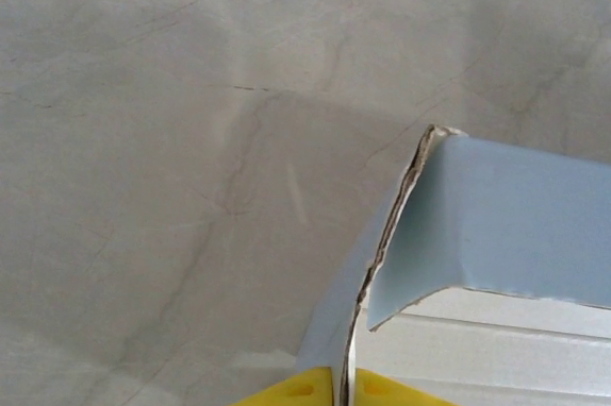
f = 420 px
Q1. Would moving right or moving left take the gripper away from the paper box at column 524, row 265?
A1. Left

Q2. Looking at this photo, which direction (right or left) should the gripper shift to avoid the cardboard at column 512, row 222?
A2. Left

